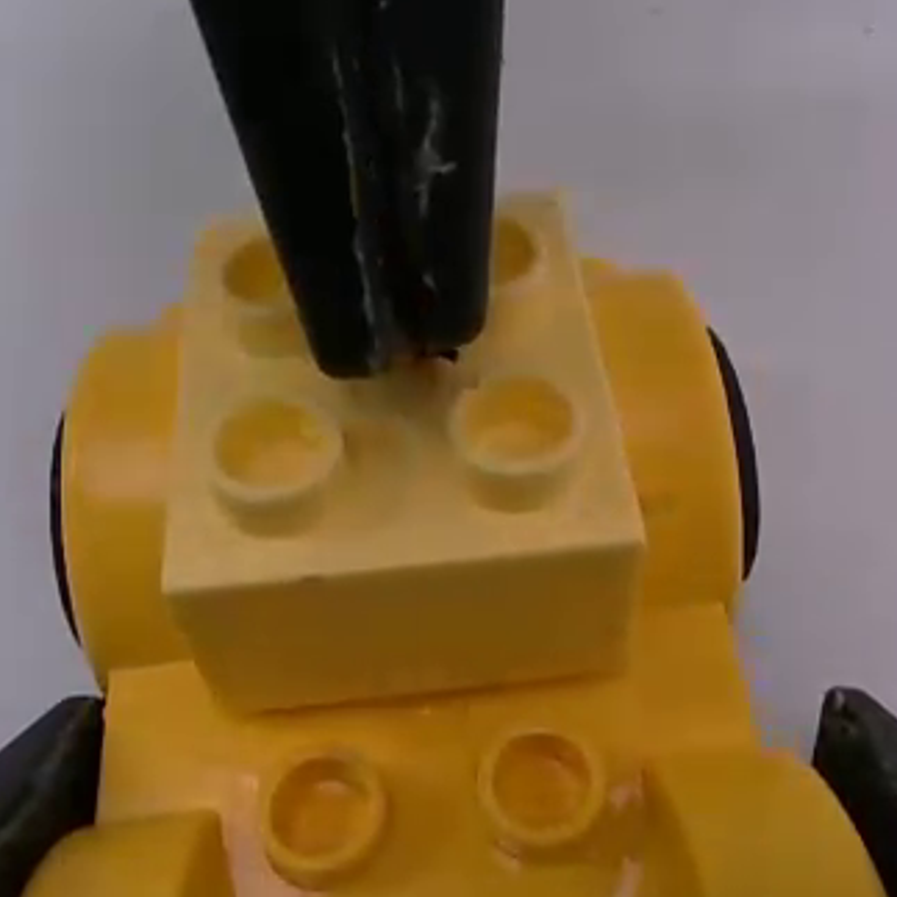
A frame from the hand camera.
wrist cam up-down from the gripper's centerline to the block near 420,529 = Up by 0.029 m
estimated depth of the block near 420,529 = 0.076 m
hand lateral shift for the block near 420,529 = Left by 0.004 m
